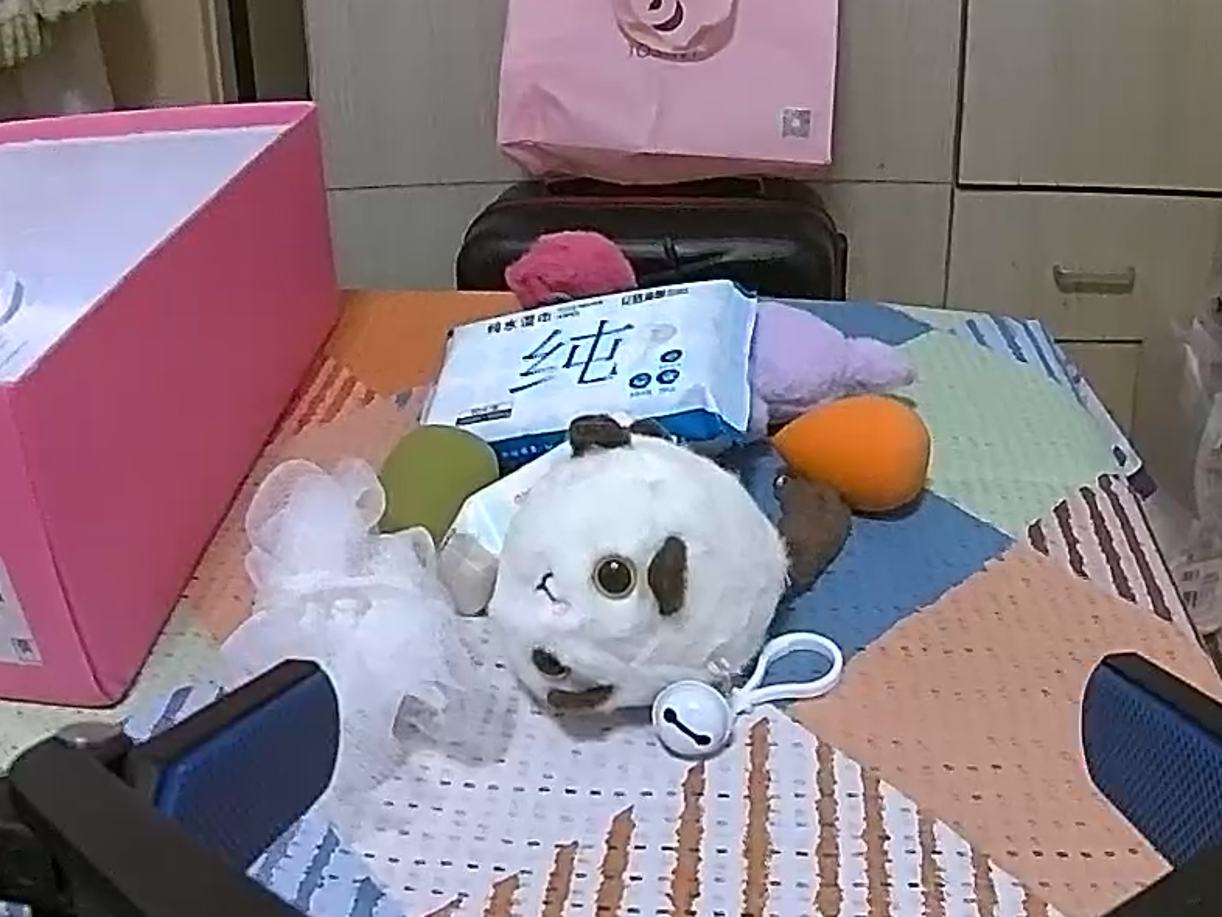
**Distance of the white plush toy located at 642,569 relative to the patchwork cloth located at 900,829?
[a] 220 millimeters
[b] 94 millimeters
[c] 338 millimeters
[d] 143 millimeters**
b

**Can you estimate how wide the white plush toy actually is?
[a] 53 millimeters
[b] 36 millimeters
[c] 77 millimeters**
c

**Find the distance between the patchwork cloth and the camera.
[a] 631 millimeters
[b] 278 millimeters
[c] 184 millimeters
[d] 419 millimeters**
b

